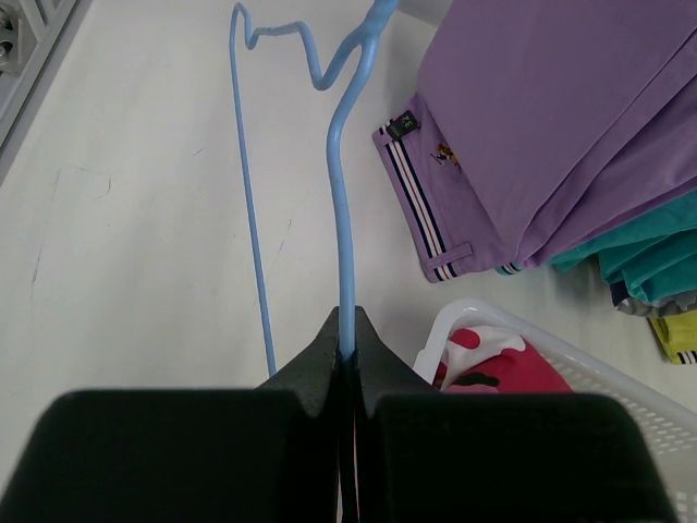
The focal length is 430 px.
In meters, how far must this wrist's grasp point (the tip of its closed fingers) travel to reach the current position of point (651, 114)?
0.232

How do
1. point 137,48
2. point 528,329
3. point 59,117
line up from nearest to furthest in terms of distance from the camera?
1. point 528,329
2. point 59,117
3. point 137,48

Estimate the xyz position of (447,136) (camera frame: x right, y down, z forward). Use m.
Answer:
(0.096, -0.129, 0.429)

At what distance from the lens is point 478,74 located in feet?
1.230

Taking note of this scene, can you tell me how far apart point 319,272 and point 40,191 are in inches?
10.09

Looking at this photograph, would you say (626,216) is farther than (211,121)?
No

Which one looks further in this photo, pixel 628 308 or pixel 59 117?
pixel 628 308

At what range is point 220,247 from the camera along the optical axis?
0.402 m

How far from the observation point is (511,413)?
0.109 ft

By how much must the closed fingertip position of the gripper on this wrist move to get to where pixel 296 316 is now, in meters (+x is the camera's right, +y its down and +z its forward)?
(-0.051, 0.031, 0.254)

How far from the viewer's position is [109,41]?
1.431 ft

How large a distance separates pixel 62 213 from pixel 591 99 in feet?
1.394

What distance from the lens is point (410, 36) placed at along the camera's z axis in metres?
0.586

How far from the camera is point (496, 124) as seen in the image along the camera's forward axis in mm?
359

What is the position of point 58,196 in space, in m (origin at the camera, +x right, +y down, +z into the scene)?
(-0.258, -0.060, 0.370)

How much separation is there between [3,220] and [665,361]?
0.731m

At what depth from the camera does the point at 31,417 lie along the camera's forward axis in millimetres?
313

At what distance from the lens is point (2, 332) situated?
32.4 centimetres

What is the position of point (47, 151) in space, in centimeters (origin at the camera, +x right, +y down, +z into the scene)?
(-27.5, -10.2, 37.9)

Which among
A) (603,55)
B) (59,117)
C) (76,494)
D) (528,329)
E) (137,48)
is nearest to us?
(76,494)

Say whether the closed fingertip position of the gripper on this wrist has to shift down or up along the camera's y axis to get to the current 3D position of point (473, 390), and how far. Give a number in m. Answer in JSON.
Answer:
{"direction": "down", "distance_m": 0.078}

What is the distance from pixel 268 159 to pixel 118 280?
0.620 ft

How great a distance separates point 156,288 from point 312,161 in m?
0.208

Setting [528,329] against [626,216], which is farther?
[528,329]

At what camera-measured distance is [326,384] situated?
0.082 metres

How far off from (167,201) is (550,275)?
0.443 m

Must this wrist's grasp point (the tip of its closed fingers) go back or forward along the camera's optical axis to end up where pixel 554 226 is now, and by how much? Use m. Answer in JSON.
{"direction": "forward", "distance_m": 0.164}
